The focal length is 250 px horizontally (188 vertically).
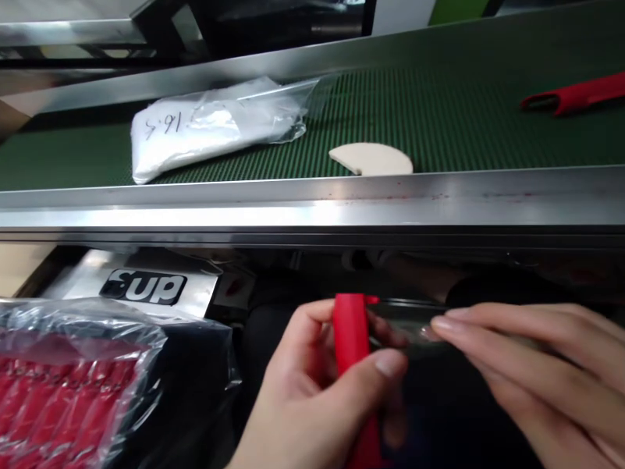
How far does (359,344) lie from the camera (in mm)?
130

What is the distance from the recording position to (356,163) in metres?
0.258

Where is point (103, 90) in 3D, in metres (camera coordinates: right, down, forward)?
(-0.392, -0.361, 0.481)

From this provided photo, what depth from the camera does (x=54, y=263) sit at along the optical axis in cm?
57.4

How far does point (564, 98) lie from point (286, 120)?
0.281 m

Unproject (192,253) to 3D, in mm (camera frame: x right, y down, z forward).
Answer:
(-187, 39, 390)

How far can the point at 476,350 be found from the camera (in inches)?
4.06

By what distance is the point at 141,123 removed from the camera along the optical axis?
13.95 inches

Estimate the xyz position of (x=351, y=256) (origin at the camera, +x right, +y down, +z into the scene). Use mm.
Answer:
(109, 82, 688)

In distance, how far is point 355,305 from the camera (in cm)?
13.5

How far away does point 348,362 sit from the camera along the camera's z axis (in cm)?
13.1

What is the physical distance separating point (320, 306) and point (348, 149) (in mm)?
214

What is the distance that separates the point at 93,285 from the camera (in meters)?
0.519

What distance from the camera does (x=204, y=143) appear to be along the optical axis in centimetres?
30.7
